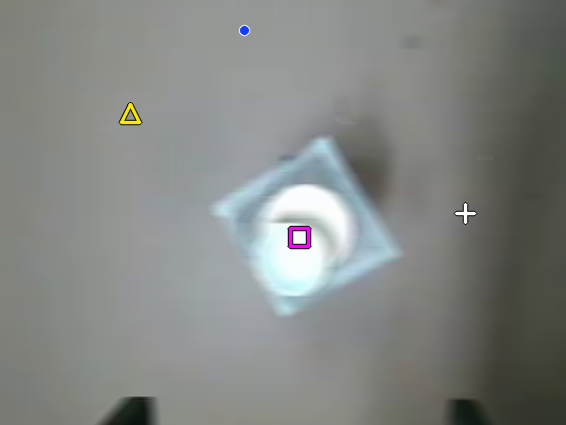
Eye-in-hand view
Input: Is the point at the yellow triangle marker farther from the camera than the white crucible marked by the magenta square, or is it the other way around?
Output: The point at the yellow triangle marker.
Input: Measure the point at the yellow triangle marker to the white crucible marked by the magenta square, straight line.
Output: About 295mm.
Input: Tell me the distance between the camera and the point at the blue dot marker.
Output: About 573mm.
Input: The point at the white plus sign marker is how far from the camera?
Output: About 560mm.
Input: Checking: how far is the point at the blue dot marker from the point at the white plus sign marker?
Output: About 322mm.
